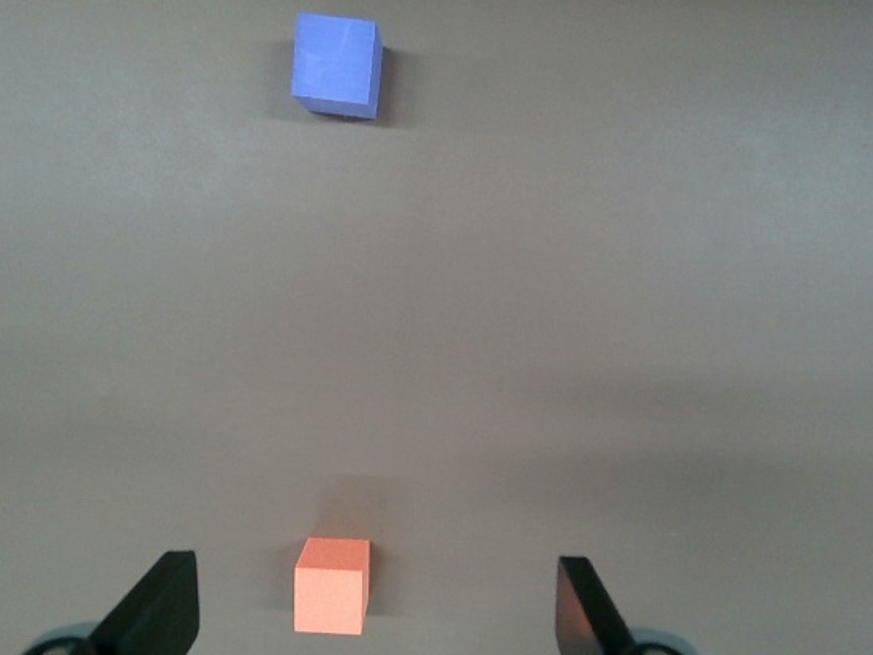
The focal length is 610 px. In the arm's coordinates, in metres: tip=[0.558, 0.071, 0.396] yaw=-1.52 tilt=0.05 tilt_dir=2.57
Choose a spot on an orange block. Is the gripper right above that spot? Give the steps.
Orange block: at (332, 567)
Spot straight below the gripper: (418, 344)
Error right in the image: about -0.076 m
Error up in the image: about -0.190 m
Image right, in the arm's axes = (cos(yaw), sin(yaw)) = (cos(-1.52), sin(-1.52)) = (0.051, -0.999)
Image up, in the arm's axes = (-sin(yaw), cos(yaw)) = (0.999, 0.051)
Move = error right * image right + error up * image up = -0.076 * (0.051, -0.999) + (-0.190) * (0.999, 0.051) = (-0.194, 0.066) m
New position = tip + move = (0.558, 0.071) + (-0.194, 0.066) = (0.364, 0.137) m
Distance to move = sqrt((-0.194)^2 + 0.066^2) = 0.205 m
Lined up (within 0.02 m)? 0.205 >= 0.02, so no
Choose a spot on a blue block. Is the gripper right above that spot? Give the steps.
Blue block: at (340, 49)
Spot straight below the gripper: (418, 344)
Error right in the image: about -0.054 m
Error up in the image: about 0.231 m
Image right, in the arm's axes = (cos(yaw), sin(yaw)) = (cos(-1.52), sin(-1.52)) = (0.051, -0.999)
Image up, in the arm's axes = (-sin(yaw), cos(yaw)) = (0.999, 0.051)
Move = error right * image right + error up * image up = -0.054 * (0.051, -0.999) + 0.231 * (0.999, 0.051) = (0.228, 0.066) m
New position = tip + move = (0.558, 0.071) + (0.228, 0.066) = (0.786, 0.137) m
Distance to move = sqrt(0.228^2 + 0.066^2) = 0.237 m
Lined up (within 0.02 m)? 0.237 >= 0.02, so no
